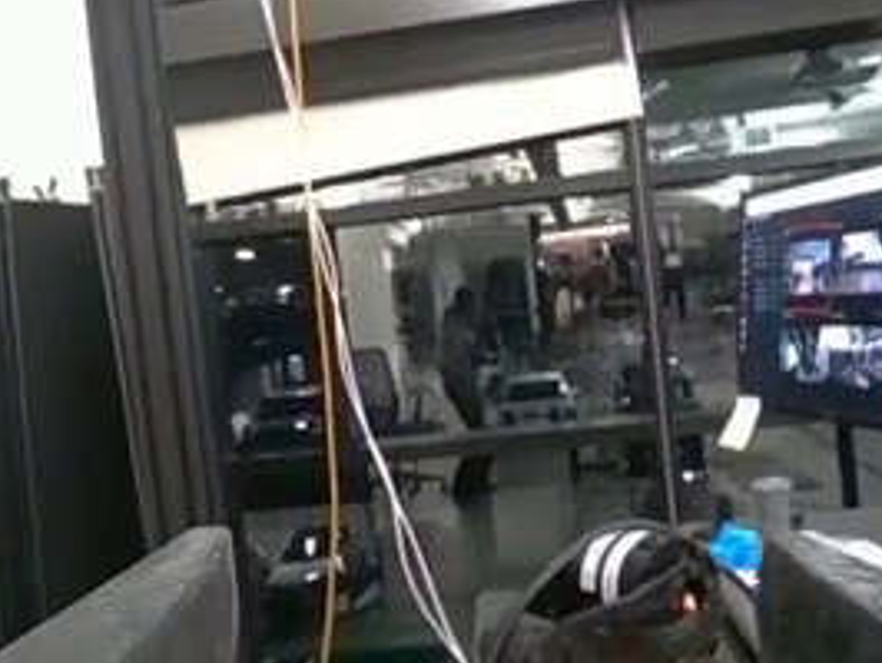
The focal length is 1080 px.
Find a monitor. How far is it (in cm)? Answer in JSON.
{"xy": [860, 290], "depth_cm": 128.1}
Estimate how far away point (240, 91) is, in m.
3.582
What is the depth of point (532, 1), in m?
3.325
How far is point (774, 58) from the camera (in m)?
3.343
